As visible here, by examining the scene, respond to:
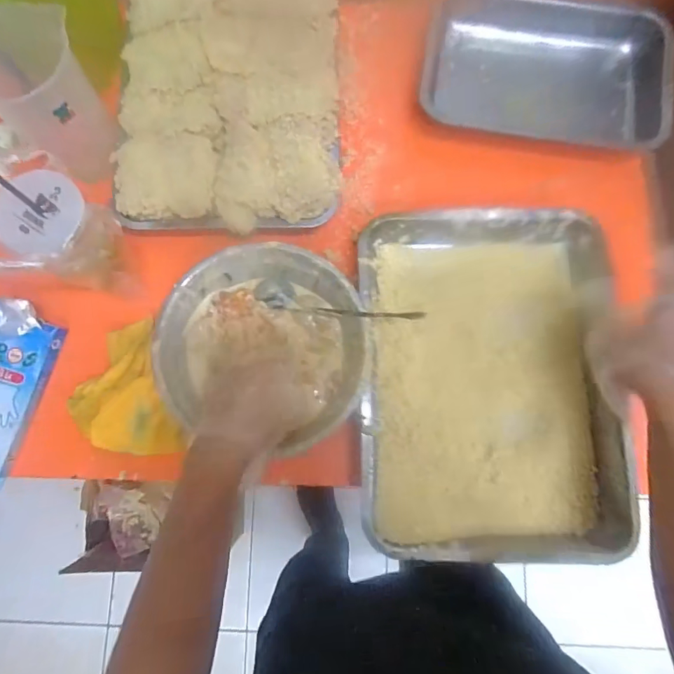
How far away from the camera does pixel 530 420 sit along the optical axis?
52.6 centimetres

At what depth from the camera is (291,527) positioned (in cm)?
136.7

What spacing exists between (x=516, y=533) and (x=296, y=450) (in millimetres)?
260

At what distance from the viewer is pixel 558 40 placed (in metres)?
0.654

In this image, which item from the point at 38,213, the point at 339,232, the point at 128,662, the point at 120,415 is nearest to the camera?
the point at 128,662

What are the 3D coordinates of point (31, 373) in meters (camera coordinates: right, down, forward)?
(-0.371, 0.044, 0.506)

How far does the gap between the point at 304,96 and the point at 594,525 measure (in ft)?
1.917

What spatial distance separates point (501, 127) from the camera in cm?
62.6

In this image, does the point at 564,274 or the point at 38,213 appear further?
the point at 564,274

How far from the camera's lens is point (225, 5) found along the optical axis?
0.513m

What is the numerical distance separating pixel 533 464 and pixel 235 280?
411mm

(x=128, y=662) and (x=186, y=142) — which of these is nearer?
(x=128, y=662)

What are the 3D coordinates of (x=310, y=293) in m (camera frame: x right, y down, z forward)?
(-0.034, -0.054, 0.530)

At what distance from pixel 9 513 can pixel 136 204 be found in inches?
53.37

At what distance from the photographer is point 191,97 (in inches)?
20.31

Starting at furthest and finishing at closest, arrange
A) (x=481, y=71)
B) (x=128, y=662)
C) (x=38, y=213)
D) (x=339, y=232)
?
(x=481, y=71), (x=339, y=232), (x=38, y=213), (x=128, y=662)

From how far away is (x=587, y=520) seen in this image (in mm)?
497

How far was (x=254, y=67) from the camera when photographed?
0.510 metres

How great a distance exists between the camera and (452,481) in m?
0.495

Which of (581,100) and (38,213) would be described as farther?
(581,100)

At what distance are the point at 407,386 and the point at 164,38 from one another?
517 mm

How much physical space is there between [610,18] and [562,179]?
0.251m

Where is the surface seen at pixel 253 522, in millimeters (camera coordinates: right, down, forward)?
(-260, 573, 1339)
